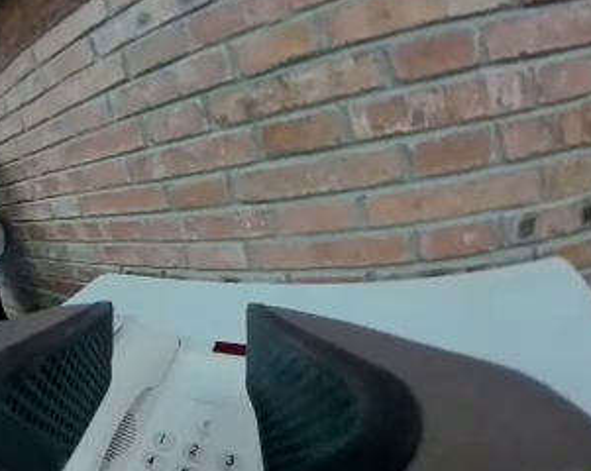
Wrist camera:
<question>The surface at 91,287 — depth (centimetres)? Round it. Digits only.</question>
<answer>52</answer>
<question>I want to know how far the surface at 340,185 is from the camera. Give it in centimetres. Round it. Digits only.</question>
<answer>42</answer>
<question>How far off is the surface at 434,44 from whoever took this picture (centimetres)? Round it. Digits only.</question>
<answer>32</answer>
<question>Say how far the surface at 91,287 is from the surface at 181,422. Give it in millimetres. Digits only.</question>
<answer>388</answer>
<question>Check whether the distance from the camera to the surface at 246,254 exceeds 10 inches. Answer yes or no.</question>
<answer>yes</answer>
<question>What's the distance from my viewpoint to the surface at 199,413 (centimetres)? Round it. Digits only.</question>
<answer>30</answer>
